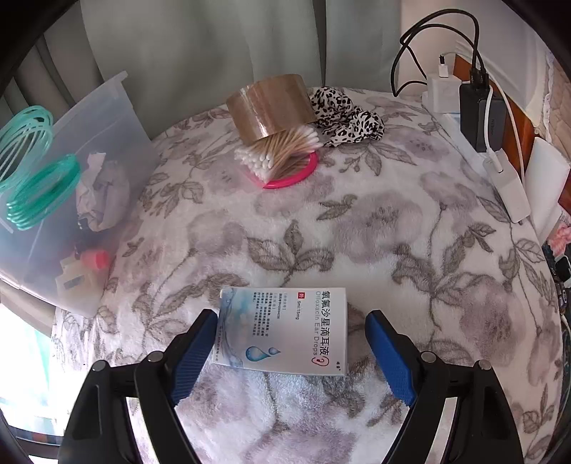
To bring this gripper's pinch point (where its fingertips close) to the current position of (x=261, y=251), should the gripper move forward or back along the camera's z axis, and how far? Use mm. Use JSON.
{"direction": "forward", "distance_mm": 29}

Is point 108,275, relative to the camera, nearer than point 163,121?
Yes

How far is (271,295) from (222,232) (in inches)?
3.33

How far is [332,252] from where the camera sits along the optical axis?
147 millimetres

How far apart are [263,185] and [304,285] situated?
9.8 cm

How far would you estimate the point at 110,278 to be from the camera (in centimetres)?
18.0

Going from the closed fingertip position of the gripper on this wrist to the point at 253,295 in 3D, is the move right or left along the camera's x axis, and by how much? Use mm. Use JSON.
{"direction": "left", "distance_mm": 21}

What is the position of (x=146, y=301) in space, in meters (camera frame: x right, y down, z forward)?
(-0.123, 0.043, 0.157)

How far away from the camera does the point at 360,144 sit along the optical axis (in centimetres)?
20.0

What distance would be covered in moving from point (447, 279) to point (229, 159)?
0.789 feet

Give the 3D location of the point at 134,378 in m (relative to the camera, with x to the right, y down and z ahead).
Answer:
(-0.055, 0.045, 0.054)

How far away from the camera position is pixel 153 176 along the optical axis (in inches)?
10.14

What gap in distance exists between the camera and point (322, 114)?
0.203m

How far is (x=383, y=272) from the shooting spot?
5.22 inches

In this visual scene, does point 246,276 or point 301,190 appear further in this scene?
point 301,190

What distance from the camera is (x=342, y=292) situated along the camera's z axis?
11.0 centimetres

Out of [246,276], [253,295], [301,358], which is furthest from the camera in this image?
[246,276]

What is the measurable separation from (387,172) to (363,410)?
186mm

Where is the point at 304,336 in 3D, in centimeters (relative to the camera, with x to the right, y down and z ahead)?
(0.7, 4.2, 10.3)

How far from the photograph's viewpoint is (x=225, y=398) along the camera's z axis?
4.36 inches

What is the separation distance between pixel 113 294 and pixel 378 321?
9.27 inches

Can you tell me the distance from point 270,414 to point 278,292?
0.075 meters

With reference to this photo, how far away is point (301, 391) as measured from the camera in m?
0.107

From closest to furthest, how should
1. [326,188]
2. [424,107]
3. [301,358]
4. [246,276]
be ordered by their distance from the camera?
[301,358] < [246,276] < [326,188] < [424,107]

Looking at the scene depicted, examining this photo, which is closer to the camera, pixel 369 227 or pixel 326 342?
pixel 326 342

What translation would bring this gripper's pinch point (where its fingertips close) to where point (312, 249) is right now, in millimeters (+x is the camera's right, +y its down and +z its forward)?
(15, -38, 22)

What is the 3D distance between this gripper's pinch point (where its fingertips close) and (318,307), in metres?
0.026
